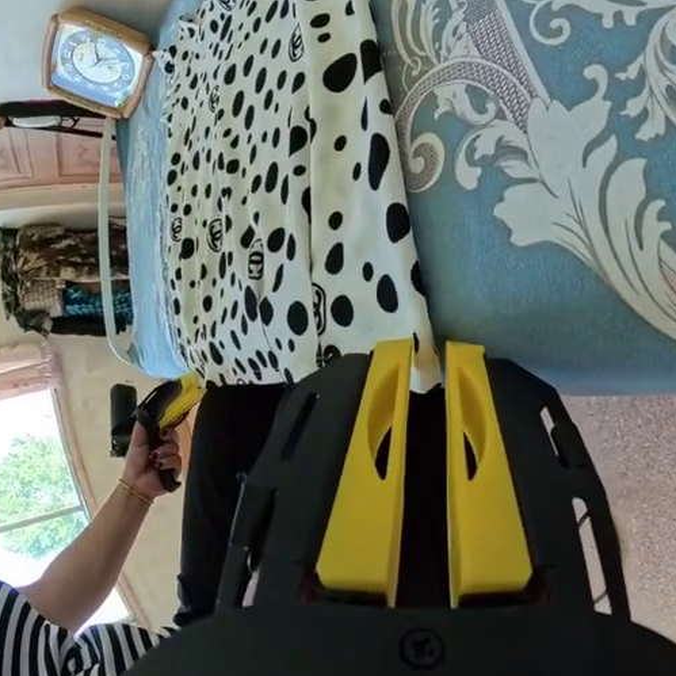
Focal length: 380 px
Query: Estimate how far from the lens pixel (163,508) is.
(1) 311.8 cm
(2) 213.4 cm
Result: (1) 311.8 cm
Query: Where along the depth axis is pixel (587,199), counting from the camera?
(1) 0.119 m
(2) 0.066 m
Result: (1) 0.119 m
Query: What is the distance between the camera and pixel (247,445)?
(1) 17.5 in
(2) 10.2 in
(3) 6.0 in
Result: (1) 17.5 in
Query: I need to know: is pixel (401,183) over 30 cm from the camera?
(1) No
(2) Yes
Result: (1) No
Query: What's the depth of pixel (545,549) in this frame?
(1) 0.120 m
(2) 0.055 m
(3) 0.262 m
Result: (2) 0.055 m
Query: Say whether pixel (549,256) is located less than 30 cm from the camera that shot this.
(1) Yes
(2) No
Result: (1) Yes
